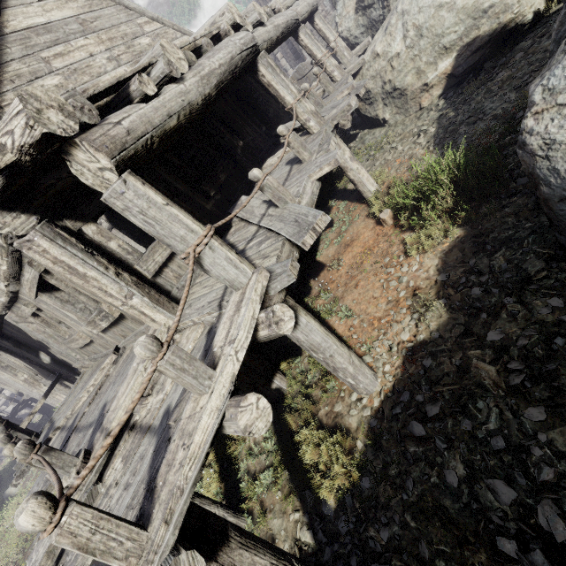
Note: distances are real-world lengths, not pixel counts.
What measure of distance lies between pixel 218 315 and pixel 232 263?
862 millimetres

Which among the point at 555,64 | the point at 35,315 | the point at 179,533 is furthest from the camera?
the point at 35,315

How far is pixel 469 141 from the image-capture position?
18.8 ft

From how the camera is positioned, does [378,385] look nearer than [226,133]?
Yes

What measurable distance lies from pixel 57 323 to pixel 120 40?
21.4 feet

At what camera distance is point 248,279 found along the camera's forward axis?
10.7ft

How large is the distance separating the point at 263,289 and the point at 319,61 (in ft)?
29.2

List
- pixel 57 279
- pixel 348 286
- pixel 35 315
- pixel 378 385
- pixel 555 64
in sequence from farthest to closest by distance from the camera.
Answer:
pixel 35 315
pixel 348 286
pixel 57 279
pixel 378 385
pixel 555 64

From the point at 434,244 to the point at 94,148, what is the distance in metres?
4.91

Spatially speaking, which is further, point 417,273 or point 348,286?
point 348,286

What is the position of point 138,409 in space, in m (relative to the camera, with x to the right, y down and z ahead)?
(-1.89, 1.65, 3.70)

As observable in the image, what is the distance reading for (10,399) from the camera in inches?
1075

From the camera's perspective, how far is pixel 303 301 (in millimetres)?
6812

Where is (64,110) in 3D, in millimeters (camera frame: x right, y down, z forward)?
(-2008, -1578, 2596)

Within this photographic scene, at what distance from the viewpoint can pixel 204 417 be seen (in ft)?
7.41

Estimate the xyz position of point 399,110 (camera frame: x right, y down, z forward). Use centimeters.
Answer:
(343, -507, 834)

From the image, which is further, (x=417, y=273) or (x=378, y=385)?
(x=417, y=273)

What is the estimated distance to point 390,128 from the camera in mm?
8609

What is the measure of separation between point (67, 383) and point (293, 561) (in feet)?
43.5

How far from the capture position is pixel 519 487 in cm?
258

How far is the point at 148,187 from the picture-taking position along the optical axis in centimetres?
288

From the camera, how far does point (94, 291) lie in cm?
412

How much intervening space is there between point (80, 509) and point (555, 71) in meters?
5.44
